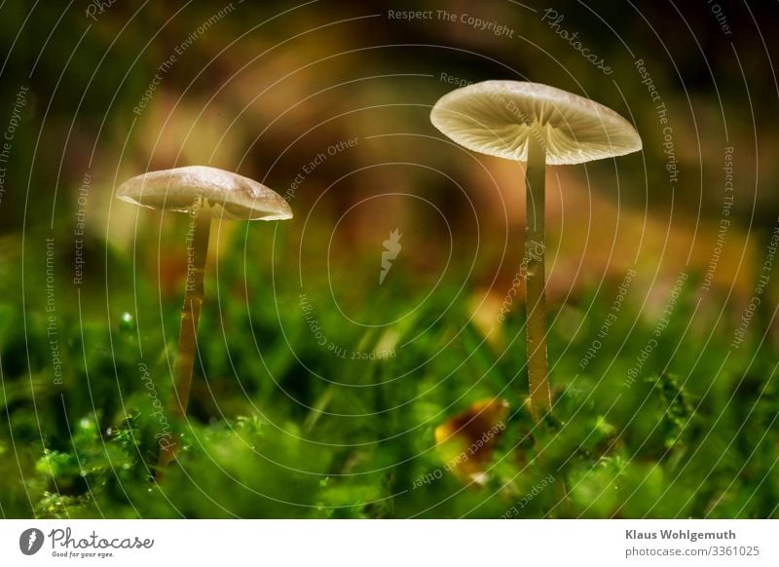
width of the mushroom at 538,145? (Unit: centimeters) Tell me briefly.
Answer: About 3.0 centimeters across.
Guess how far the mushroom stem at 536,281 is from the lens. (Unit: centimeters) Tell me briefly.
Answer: Approximately 12.4 centimeters.
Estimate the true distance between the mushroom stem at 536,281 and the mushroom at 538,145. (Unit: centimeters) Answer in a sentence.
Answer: The distance is about 2.0 centimeters.
